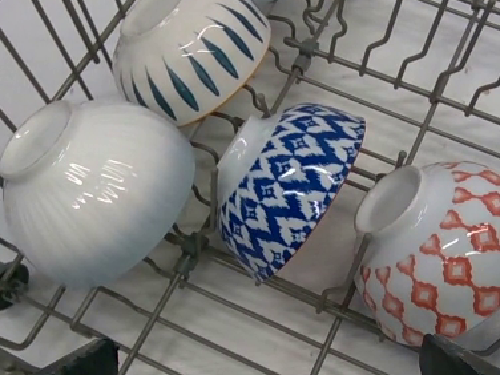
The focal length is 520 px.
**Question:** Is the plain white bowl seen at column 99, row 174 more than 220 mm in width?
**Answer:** nope

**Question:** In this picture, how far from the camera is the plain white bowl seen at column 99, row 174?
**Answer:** Somewhere near 257 mm.

